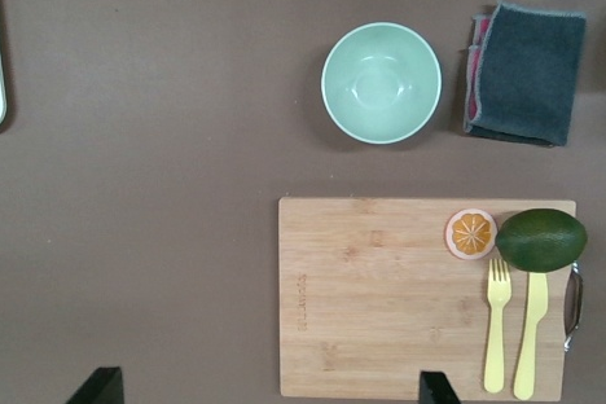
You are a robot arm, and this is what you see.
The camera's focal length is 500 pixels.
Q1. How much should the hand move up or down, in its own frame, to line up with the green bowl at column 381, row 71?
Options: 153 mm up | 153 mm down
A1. 153 mm up

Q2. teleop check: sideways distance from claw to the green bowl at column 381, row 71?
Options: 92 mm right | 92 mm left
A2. 92 mm right

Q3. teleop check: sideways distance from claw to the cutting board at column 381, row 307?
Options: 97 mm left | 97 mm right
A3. 97 mm right

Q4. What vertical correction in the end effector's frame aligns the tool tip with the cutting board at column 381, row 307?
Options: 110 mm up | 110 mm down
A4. 110 mm down

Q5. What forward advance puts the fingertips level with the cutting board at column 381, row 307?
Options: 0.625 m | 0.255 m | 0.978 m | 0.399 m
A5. 0.399 m

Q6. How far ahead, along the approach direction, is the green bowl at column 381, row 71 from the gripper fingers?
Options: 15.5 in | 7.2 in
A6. 15.5 in

